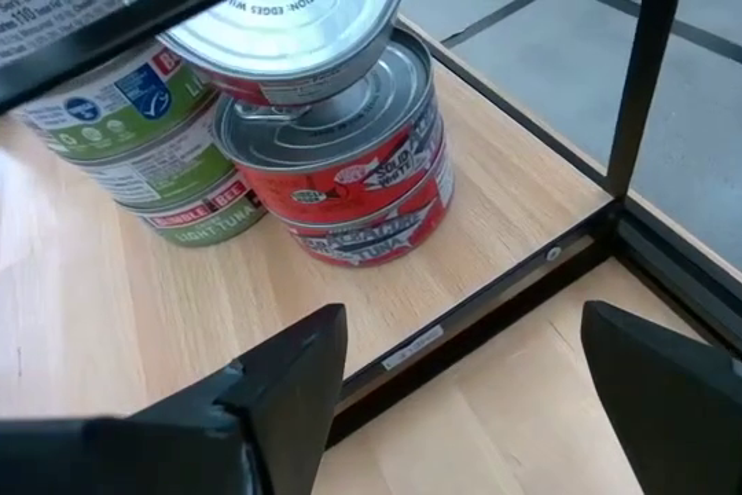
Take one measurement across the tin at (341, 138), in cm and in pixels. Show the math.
Physical span ~ 7.7 cm
Edge pixels: (246, 175), (435, 102)
Span in the image = sqrt((435 - 246)**2 + (175 - 102)**2) = 203 px
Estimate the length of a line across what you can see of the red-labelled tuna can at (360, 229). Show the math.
Physical span ~ 7.3 cm
Edge pixels: (310, 254), (453, 186)
Span in the image = sqrt((453 - 310)**2 + (254 - 186)**2) = 158 px
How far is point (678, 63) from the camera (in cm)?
120.8
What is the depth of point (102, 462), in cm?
3.6
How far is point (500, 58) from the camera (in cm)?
136.9
